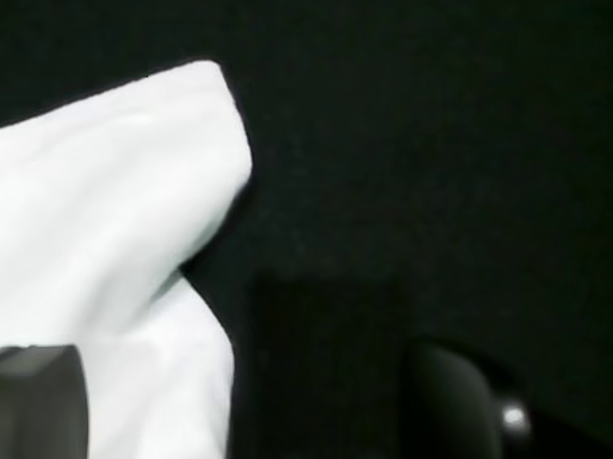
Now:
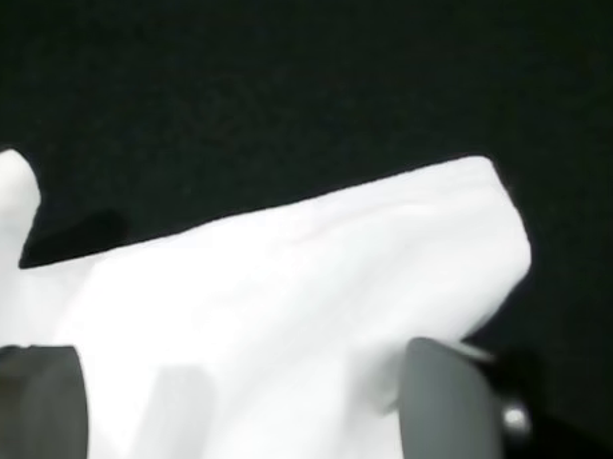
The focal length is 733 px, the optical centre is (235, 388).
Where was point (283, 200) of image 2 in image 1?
[5, 120]
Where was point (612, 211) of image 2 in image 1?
[342, 111]
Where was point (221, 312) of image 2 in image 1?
out of view
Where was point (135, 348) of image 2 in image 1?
out of view
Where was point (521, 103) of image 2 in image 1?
[249, 5]
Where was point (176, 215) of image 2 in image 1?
out of view
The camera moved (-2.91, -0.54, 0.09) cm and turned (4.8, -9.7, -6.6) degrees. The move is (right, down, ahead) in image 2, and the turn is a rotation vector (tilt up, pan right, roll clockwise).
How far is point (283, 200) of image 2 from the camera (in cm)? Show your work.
In image 1: (5, 120)
Lens distortion: small
Corrected for the turn = (5, 120) rotated by (-4.8, 9.7, 6.6) degrees = (166, 179)
Parallax in x = 166 - 283 = -117 px
Pixels from centre = 166 - 235 = -69 px
Depth = (focal length * move right - pixels from centre * move ahead) / parallax = (733 * (-2.91) - (-69) * 0.09) / (-117) = (-2133.03 - (-6.21)) / (-117) = -2126.82 / (-117) = 18.2 cm
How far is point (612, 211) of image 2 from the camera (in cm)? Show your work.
In image 1: (342, 111)
Lens distortion: small
Corrected for the turn = (342, 111) rotated by (-4.8, 9.7, 6.6) degrees = (497, 190)
Parallax in x = 497 - 612 = -115 px
Pixels from centre = 497 - 235 = 262 px
Depth = (focal length * move right - pixels from centre * move ahead) / parallax = (733 * (-2.91) - 262 * 0.09) / (-115) = (-2133.03 - 23.58) / (-115) = -2156.61 / (-115) = 18.8 cm
